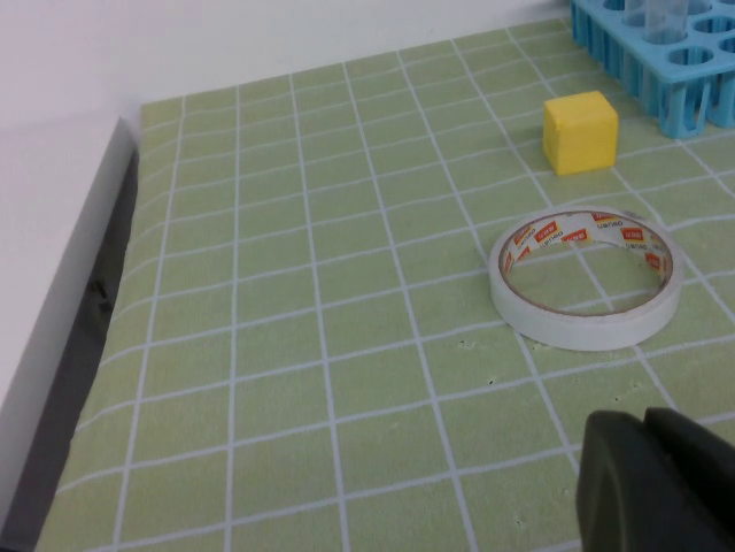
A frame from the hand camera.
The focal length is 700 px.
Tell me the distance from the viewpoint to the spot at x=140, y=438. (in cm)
34.6 centimetres.
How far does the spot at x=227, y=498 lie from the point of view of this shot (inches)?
12.2 inches.
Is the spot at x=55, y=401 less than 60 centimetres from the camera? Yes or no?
Yes.
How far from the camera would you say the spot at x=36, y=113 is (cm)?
66.3 centimetres.
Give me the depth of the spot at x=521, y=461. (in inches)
11.7 inches.
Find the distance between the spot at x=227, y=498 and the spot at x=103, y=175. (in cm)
37.5 centimetres.
